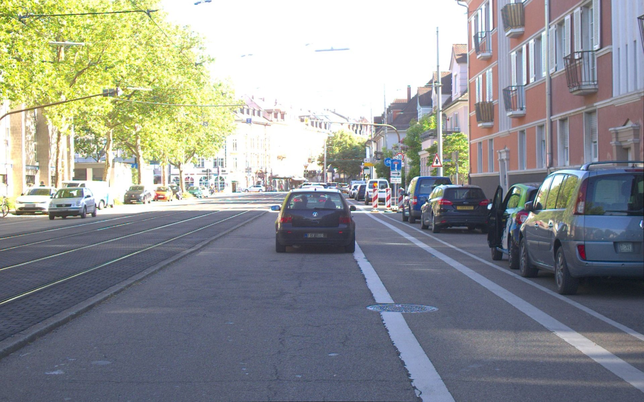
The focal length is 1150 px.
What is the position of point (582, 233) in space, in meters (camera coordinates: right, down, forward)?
(3.41, 0.47, 14.90)

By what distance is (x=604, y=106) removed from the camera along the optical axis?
3216cm

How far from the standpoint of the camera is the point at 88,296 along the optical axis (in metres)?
14.2

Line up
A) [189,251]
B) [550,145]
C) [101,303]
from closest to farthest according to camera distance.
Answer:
[101,303] → [189,251] → [550,145]

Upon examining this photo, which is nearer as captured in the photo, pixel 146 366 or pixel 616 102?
pixel 146 366

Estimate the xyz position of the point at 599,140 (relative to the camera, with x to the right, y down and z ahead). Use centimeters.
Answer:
(819, -164, 3365)

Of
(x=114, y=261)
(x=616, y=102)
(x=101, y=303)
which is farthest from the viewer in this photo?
(x=616, y=102)

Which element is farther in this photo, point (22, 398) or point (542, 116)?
point (542, 116)

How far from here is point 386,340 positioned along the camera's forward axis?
11.0 metres

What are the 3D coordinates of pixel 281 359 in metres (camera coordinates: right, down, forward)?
(-0.33, 1.38, 9.85)

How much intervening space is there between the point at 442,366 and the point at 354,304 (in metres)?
4.57

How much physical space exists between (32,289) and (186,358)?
553 cm

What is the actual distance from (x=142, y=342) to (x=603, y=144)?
82.1ft

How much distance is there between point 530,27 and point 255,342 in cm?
3442

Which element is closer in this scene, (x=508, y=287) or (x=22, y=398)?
(x=22, y=398)

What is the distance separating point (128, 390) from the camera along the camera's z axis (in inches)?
331

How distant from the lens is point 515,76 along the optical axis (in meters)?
47.7

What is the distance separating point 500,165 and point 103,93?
2668 centimetres

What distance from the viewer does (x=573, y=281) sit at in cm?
1549

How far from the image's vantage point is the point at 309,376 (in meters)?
9.11

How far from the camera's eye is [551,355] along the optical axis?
1033cm

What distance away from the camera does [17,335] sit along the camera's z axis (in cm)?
1071

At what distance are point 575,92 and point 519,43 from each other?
10879 millimetres
